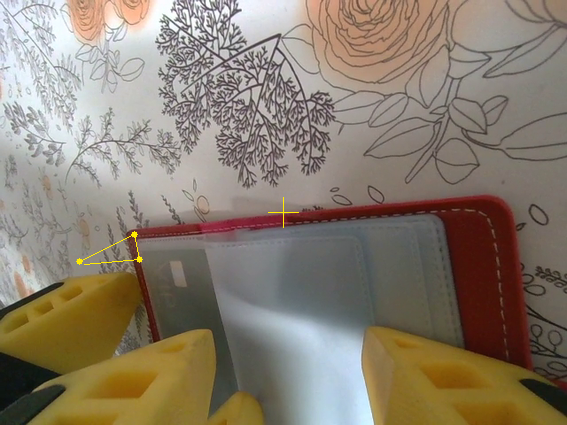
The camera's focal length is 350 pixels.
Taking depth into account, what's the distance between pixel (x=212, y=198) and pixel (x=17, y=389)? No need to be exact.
127 millimetres
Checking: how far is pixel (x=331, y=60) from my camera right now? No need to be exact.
89 millimetres
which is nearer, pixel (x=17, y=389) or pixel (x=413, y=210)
pixel (x=413, y=210)
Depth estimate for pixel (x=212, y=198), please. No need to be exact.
131 millimetres
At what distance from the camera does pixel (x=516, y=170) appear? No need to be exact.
69 millimetres
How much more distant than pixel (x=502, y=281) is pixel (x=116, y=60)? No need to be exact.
80 millimetres
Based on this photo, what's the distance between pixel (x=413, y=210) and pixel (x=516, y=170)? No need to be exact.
22 millimetres
